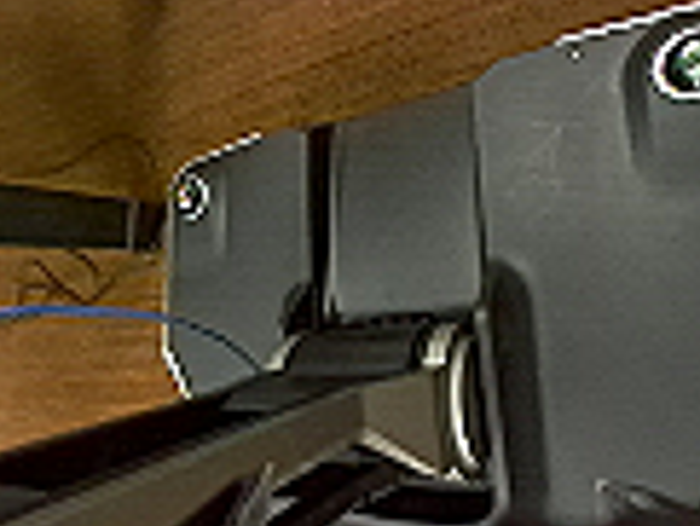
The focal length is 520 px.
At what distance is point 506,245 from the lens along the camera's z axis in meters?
0.441

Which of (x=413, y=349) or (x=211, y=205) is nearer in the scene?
(x=413, y=349)

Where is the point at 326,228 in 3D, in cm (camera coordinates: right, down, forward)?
(-2.5, -3.9, 58.2)

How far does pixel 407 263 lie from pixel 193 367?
0.977ft

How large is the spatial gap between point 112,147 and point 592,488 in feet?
3.324

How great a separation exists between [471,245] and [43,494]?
1.299 feet

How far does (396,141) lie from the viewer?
569mm

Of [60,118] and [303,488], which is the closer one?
[303,488]

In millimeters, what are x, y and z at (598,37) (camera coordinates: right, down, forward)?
(203, -184, 419)

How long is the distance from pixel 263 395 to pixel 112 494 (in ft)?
0.479

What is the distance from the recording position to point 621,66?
16.05 inches

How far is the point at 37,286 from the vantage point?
1162 millimetres

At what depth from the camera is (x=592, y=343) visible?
399 millimetres

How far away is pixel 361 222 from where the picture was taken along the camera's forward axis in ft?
1.869

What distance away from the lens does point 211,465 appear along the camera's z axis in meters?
0.215

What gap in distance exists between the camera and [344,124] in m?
0.610

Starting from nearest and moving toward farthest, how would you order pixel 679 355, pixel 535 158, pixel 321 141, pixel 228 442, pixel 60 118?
pixel 228 442 < pixel 679 355 < pixel 535 158 < pixel 321 141 < pixel 60 118

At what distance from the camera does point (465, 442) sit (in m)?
0.369

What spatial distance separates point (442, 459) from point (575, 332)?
148 millimetres

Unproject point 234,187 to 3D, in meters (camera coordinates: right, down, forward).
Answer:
(-0.138, -0.090, 0.630)

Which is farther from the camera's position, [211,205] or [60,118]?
[60,118]

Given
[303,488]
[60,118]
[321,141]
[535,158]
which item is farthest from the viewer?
[60,118]

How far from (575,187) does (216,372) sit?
0.434m
